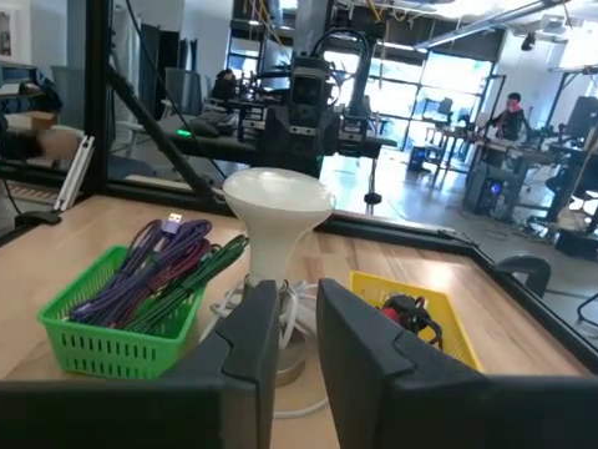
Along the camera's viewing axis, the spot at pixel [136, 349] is 28 centimeters out.
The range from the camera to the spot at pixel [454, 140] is 451 centimeters.
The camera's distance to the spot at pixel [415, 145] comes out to 462 centimeters.
